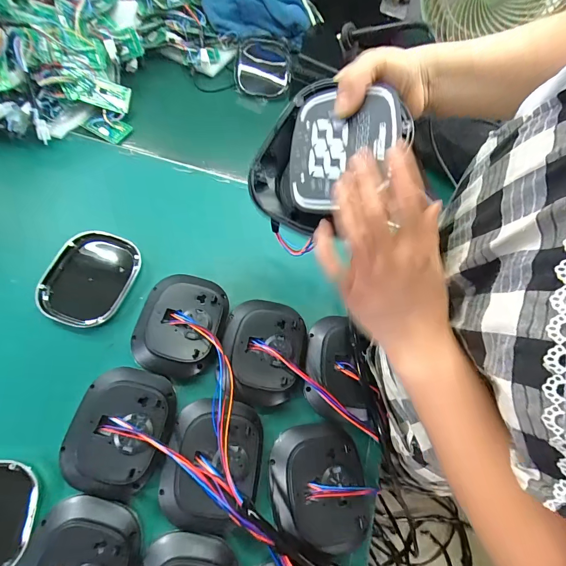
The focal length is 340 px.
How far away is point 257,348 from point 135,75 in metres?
0.58

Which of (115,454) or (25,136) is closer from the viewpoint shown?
(115,454)

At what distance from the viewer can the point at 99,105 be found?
0.61 metres

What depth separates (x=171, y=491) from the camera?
1.310 feet

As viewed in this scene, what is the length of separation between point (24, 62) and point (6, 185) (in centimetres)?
20.4

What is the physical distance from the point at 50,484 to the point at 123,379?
14.4cm

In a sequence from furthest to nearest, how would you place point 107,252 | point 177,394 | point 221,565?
point 107,252
point 177,394
point 221,565

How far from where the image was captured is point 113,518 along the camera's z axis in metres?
0.38

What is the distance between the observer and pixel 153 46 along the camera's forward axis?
0.70 meters

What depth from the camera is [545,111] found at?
0.23 meters

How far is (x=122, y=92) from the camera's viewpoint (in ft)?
2.03

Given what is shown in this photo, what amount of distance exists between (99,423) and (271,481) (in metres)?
0.22

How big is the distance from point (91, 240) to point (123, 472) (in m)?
0.33

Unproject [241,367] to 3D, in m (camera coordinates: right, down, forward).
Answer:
(-0.055, 0.112, 0.448)

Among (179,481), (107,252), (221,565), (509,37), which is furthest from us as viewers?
(107,252)

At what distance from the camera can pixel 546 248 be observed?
0.21 m

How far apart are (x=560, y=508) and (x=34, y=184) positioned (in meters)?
0.79

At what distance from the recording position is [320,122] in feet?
0.95

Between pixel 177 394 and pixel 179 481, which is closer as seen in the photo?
pixel 179 481

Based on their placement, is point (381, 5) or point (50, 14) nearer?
point (50, 14)

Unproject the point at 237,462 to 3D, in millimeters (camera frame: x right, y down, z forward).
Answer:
(-54, 214, 404)

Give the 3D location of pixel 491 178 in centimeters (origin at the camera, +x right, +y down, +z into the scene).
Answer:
(15.8, -7.9, 25.6)

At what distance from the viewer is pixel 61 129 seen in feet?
2.00
